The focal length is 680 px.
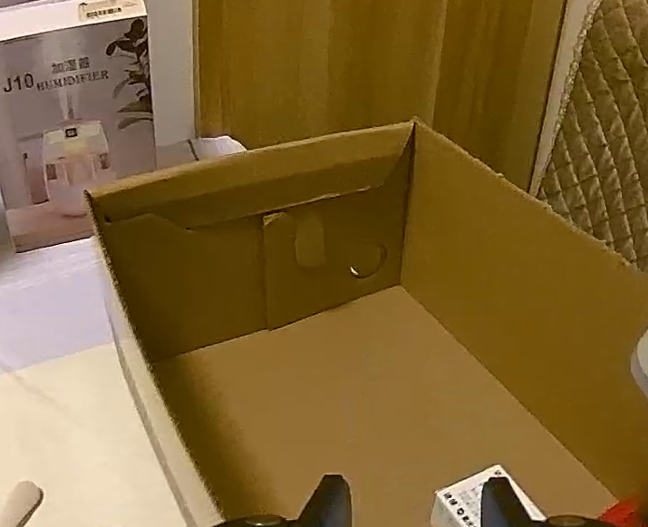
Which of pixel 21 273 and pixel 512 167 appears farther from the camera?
pixel 512 167

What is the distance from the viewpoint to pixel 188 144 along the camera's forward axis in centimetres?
68.6

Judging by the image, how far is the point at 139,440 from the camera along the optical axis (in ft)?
1.204

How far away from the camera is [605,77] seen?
2.375ft

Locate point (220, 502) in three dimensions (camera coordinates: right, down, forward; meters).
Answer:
(-0.056, 0.121, 0.331)

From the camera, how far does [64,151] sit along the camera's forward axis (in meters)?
0.492

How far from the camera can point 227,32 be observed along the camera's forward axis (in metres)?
0.650

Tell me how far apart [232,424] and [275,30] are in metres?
0.445

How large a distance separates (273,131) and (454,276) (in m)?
0.375

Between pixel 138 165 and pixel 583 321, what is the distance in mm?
359

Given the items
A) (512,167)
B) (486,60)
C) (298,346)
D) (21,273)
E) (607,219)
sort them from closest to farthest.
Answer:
(298,346) < (21,273) < (607,219) < (486,60) < (512,167)

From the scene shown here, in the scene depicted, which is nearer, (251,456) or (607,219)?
(251,456)

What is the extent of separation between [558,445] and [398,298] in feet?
0.523

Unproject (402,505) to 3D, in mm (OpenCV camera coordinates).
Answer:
(39, 125, 333)

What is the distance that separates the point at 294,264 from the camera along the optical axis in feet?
1.395

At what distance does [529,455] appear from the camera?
1.171 ft

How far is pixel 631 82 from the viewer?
0.695 meters

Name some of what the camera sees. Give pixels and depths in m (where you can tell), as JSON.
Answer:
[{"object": "open brown cardboard box", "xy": [397, 329], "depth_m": 0.447}, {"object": "small white medicine carton", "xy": [477, 502]}]
